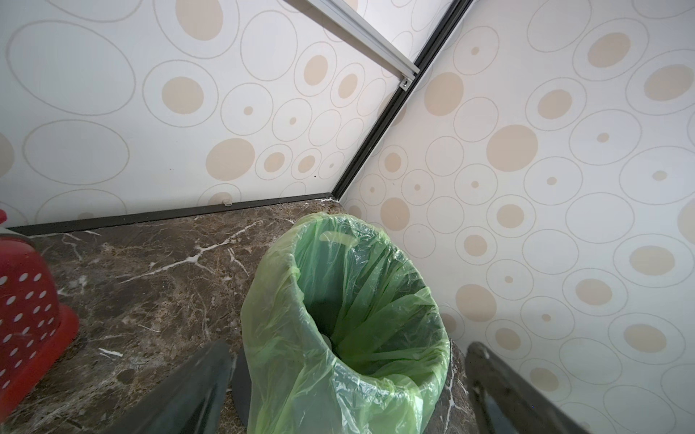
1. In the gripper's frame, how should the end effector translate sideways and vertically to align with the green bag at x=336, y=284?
left by 1.2 centimetres, then down by 16.5 centimetres
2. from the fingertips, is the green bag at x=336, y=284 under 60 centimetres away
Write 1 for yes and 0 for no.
1
